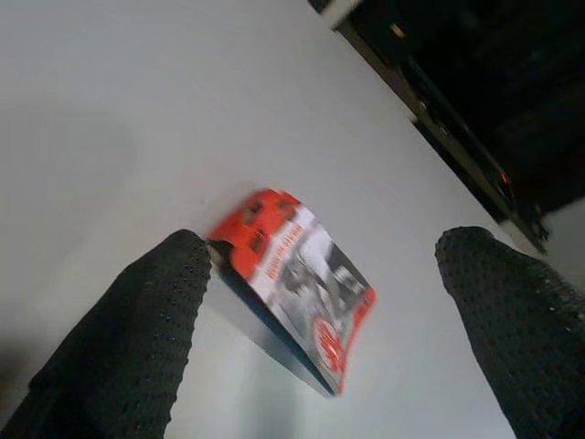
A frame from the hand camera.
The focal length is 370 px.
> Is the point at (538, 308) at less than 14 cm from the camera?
Yes.
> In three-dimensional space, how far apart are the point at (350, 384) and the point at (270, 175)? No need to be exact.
13 cm.
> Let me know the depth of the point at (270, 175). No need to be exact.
24 cm.
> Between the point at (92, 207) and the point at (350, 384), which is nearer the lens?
The point at (92, 207).
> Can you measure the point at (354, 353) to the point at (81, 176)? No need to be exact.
17 cm.
